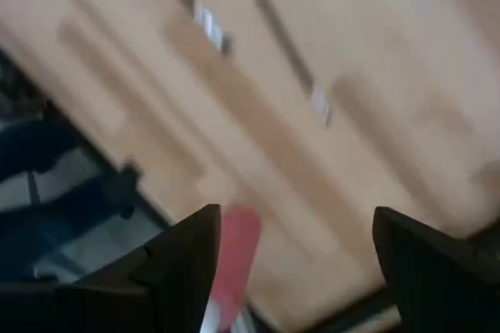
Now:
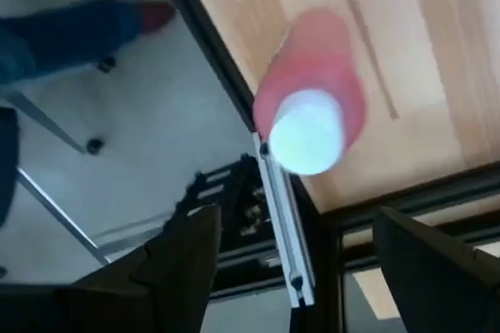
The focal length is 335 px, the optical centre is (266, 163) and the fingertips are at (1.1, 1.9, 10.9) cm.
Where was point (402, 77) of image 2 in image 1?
[305, 235]
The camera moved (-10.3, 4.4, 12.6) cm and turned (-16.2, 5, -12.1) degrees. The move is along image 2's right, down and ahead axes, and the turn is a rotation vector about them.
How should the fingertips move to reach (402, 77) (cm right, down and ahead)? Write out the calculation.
Same point in image 1: (305, 235)
Lens distortion: small
With the camera's turn undone = (305, 235) rotated by (16.2, -5, 12.1) degrees = (269, 143)
Disparity in x = 269 - 402 = -133 px
Pixels from centre = 269 - 266 = 3 px
Depth = (focal length × move right - pixels from centre × move ahead) / disparity = (335 × (-10.3) - 3 × 12.6) / (-133) = (-3450.5 - 37.8) / (-133) = -3488.3 / (-133) = 26.2 cm
Right of the camera = (x - centre x) × depth / focal length = (402 - 266) × 26.2 / 335 = 10.6 cm
Down from the camera = (y - centre y) × depth / focal length = (77 - 163) × 26.2 / 335 = -6.7 cm
From the fingertips = (right, down, depth) - fingertips = (10.6, -6.7, 26.2) - (1.1, 1.9, 10.9) = (9.5, -8.6, 15.3) cm
Between the fingers? no
